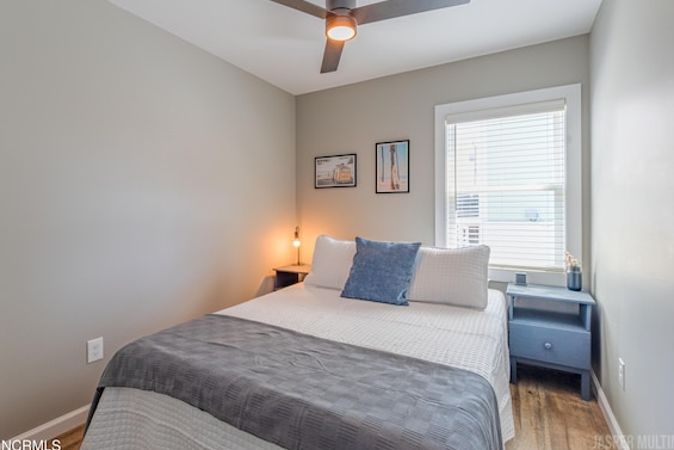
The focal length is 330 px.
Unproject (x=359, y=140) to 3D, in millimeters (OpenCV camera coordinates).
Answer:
(234, -877, 3385)

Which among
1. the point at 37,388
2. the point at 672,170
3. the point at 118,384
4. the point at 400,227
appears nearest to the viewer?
the point at 672,170

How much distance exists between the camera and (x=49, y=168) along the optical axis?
1820mm

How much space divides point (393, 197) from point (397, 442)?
8.26ft

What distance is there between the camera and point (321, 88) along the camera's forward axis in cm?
356

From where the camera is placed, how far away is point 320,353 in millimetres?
1473

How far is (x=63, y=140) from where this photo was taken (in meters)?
1.87

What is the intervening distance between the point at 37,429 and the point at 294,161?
2.91m

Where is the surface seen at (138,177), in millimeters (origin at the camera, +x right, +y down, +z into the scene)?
(-1359, -332, 2260)

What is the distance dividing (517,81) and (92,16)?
305 cm

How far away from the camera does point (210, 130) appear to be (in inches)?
109

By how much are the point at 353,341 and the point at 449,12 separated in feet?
7.11

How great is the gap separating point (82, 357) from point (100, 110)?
151cm

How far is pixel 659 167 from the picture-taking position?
49.4 inches

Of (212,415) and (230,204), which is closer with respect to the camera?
(212,415)

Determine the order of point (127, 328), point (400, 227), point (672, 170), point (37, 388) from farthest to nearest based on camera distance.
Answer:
point (400, 227) > point (127, 328) > point (37, 388) > point (672, 170)

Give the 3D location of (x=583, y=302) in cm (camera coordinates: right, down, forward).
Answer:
(162, 50, 220)

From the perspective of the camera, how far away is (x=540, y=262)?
2.66 metres

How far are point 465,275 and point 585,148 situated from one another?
137 cm

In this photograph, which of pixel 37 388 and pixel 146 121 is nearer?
pixel 37 388

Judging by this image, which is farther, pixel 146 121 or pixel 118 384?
pixel 146 121

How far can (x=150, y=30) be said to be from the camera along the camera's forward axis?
7.52 feet

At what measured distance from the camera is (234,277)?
304 centimetres
